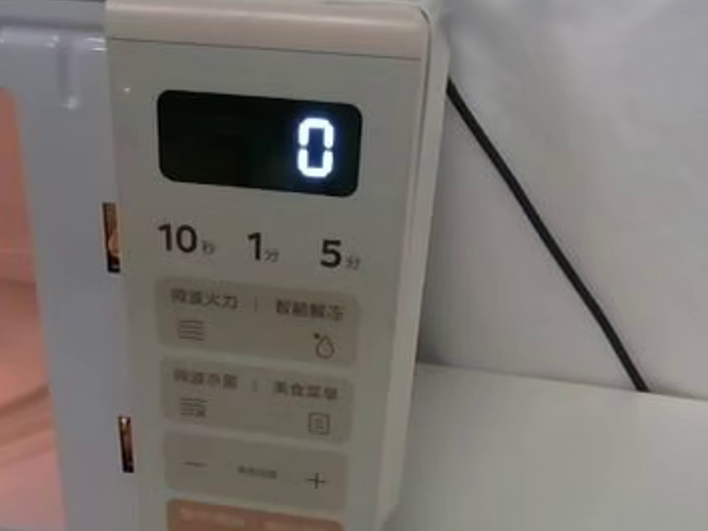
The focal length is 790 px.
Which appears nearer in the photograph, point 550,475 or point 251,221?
point 251,221

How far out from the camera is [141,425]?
24.9 cm

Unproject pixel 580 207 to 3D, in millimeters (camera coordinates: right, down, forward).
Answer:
(139, -35, 494)

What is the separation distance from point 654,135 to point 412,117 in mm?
313

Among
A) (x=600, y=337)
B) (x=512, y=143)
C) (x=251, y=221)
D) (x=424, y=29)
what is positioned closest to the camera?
(x=424, y=29)

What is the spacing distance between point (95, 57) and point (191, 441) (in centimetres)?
12.0

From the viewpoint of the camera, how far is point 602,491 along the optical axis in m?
0.432

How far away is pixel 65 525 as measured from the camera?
273 millimetres

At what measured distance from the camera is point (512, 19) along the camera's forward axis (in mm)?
455

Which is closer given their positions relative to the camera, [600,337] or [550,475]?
[550,475]

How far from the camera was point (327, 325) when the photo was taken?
0.227 m

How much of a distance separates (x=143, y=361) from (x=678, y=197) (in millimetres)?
360

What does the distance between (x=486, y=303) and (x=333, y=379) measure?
31.3 centimetres

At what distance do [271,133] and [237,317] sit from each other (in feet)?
0.182

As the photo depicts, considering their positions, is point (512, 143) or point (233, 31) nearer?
point (233, 31)

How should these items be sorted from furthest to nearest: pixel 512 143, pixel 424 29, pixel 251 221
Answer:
pixel 512 143 > pixel 251 221 > pixel 424 29

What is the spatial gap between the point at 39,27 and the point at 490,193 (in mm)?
340

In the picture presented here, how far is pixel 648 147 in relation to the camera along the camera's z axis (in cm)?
47.2

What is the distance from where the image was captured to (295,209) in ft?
0.703

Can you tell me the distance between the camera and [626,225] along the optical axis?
1.617 feet

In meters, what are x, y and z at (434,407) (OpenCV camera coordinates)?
(0.051, 0.091, 0.499)

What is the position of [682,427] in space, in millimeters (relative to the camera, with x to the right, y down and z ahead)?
(206, 102, 496)

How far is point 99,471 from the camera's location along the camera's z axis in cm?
25.9
